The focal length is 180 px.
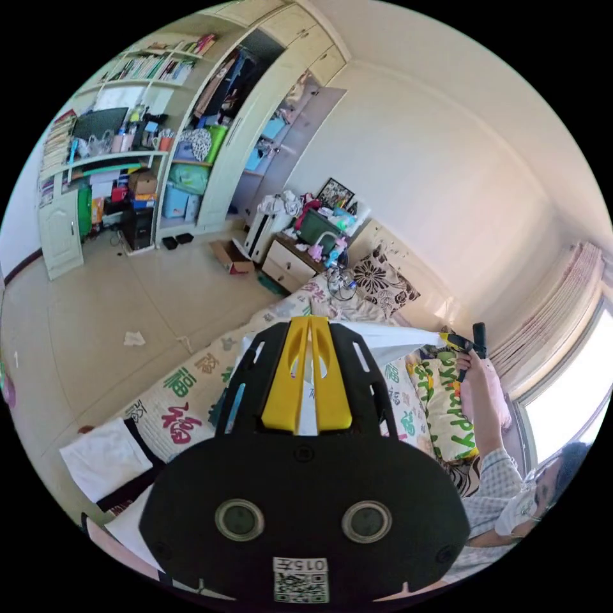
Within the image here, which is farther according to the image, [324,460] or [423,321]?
[423,321]

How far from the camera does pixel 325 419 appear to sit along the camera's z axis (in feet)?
0.202

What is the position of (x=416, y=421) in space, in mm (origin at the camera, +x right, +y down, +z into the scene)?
(736, 750, 977)

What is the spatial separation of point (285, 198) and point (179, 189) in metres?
1.174

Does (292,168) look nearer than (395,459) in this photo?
No

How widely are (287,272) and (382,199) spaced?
52.69 inches

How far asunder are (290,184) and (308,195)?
518mm

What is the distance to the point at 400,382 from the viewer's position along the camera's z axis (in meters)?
1.181

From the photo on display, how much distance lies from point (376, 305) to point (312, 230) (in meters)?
0.997

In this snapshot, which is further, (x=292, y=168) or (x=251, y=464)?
(x=292, y=168)

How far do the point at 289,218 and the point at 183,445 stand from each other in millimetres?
1974

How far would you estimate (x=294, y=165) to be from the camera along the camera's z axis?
176.7cm

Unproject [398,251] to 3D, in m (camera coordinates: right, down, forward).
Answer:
(0.990, -0.679, 1.802)

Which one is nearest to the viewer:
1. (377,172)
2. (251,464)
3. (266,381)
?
(251,464)

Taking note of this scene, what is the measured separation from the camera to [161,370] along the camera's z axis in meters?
0.868

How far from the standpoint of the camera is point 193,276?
1492 mm

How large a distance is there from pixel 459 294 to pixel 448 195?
115.2 centimetres

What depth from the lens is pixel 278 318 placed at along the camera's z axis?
993 millimetres

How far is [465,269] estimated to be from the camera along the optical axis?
1.567 m

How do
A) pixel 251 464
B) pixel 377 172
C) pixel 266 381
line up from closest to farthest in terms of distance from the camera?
pixel 251 464 < pixel 266 381 < pixel 377 172

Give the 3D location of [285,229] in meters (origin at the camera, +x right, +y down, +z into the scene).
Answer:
(-0.268, -0.902, 1.822)

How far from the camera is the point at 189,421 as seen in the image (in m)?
0.443

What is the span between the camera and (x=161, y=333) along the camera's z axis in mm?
1014
